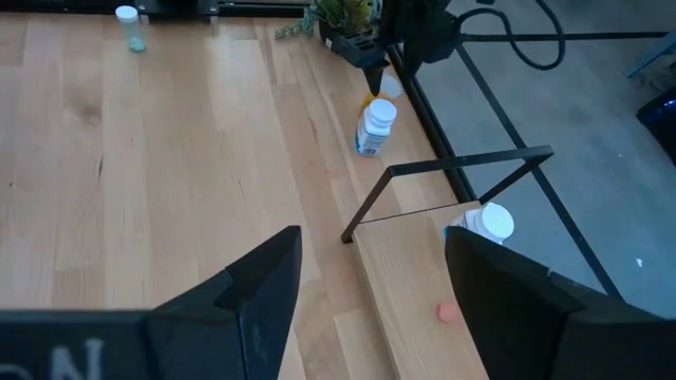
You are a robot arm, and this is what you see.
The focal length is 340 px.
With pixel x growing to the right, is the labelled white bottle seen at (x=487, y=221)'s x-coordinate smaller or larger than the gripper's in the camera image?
larger
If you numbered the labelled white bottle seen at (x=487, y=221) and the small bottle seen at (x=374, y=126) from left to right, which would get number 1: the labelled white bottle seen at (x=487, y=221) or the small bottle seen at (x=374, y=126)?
the small bottle
